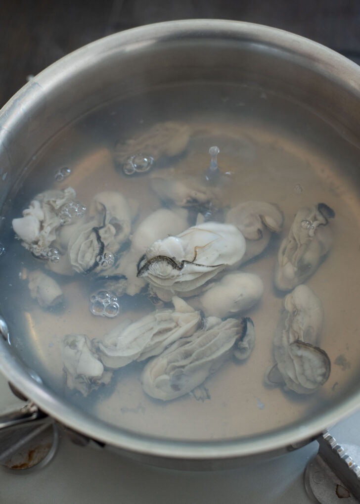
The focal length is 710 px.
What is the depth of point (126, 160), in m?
0.432
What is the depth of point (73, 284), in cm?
39.6
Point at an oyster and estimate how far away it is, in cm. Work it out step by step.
Position in the image: (193, 358)
Opposite edges: (145, 391), (247, 320)
Span in pixels = √((247 - 145)² + (391 - 320)²) = 124 px
Real span ≈ 6.3 cm
Distance from the camera = focal length × real span / span in pixels = 710 × 6.3 / 124 = 36.1 cm
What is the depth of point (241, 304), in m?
0.381
